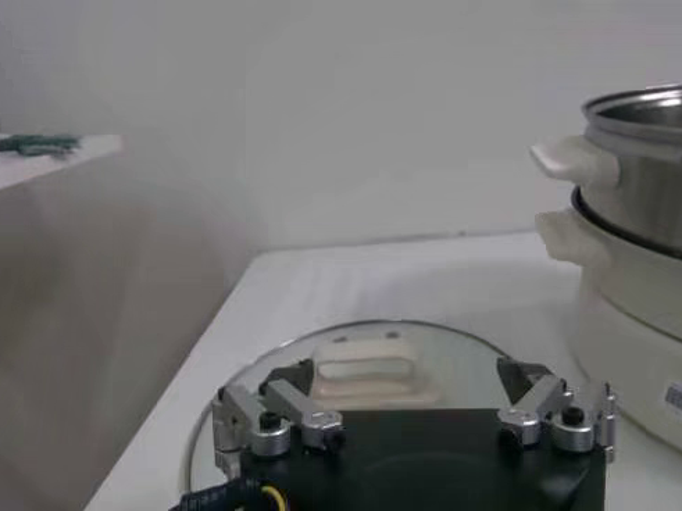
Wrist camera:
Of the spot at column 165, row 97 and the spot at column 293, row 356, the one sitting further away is the spot at column 165, row 97.
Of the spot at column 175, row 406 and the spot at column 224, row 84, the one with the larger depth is the spot at column 224, row 84.
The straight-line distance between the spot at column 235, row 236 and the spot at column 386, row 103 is 307 millimetres.
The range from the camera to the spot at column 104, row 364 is 857 millimetres.
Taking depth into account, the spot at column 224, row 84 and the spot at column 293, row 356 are 396 millimetres apart.
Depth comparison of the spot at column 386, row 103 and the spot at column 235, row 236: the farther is the spot at column 235, row 236.
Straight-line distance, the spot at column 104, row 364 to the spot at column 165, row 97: 495 millimetres.
